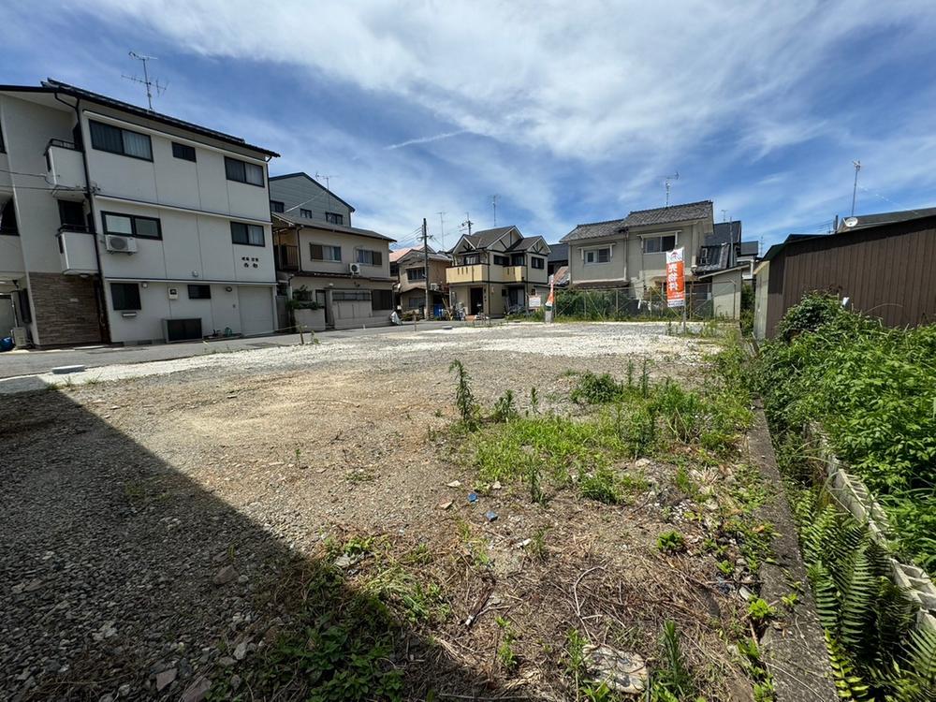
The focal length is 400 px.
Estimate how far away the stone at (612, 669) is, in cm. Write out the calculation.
Opposite edges: (583, 659), (649, 678)
Actual size ≈ 23.6 cm
Apparent size = √((649 - 583)² + (678 - 659)²) = 69 px
Depth = focal length · actual size / apparent size = 400 · 23.6 / 69 = 136.8 cm
